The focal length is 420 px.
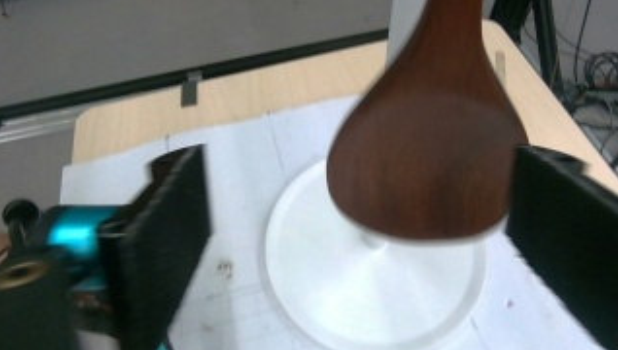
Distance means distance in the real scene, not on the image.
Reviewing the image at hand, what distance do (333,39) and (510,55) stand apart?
978mm

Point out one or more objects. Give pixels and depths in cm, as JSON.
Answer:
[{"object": "bowl", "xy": [346, 290], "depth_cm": 38.2}]

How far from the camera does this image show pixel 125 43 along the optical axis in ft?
5.06

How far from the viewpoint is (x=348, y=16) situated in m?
1.52

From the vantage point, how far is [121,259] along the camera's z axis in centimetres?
6.8

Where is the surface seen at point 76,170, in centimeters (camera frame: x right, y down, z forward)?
(-26.6, -0.6, 48.6)

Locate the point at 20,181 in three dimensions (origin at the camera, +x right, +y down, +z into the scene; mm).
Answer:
(-864, 20, 1272)

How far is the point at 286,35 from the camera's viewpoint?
1.49 metres

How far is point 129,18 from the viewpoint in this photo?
5.304 feet

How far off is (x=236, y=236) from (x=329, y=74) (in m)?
0.25

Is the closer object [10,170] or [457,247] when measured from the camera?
[457,247]

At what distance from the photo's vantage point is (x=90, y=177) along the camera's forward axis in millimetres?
479

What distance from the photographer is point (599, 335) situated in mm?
74

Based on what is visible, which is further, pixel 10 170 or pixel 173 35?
pixel 173 35

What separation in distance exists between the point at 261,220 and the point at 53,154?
1155mm

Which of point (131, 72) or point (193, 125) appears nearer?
point (193, 125)

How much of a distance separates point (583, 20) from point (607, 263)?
1.75m

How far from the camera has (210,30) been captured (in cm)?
154.1
